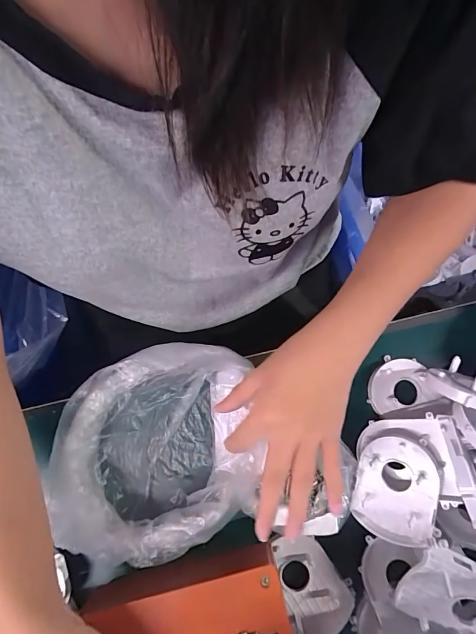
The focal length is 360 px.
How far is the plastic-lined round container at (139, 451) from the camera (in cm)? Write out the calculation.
Endpoints: (156, 345), (156, 565)
True span ≈ 19.9 cm
Span in the image = 565 − 345 = 220 px
Depth = focal length × true span ÷ span in the image = 360 × 19.9 ÷ 220 = 32.6 cm
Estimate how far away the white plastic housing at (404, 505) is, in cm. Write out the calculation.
Endpoints: (395, 436), (395, 544)
True span ≈ 9.4 cm
Span in the image = 544 − 436 = 108 px
Depth = focal length × true span ÷ span in the image = 360 × 9.4 ÷ 108 = 31.3 cm
